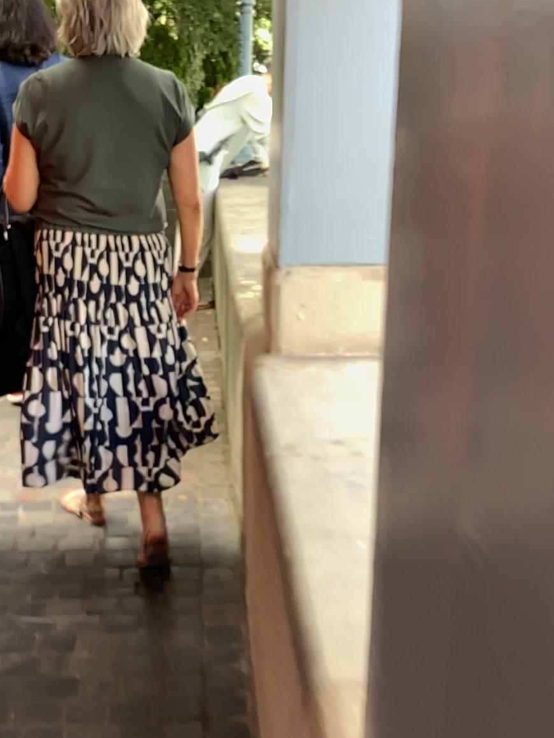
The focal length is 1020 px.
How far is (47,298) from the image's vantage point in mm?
2751

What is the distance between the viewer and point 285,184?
2491 millimetres

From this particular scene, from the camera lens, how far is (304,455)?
6.08ft

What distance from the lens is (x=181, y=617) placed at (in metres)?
2.67

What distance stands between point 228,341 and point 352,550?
83.7 inches

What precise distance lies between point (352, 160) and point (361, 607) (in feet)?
4.68

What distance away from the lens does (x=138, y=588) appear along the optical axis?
2.79m

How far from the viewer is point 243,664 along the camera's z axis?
2.44m

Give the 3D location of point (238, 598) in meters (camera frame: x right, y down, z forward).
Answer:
(-0.11, 0.63, 2.79)

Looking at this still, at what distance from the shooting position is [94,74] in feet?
8.55

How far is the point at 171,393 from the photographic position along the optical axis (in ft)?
9.23

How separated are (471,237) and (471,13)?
0.43 feet

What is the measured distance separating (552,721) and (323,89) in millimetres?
2069

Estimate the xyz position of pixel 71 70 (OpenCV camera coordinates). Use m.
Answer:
(-0.52, -0.76, 2.60)

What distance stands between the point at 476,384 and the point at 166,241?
2278 mm

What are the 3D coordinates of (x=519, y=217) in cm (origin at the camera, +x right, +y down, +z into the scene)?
(12, -8, 53)

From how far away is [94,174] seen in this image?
2.64m
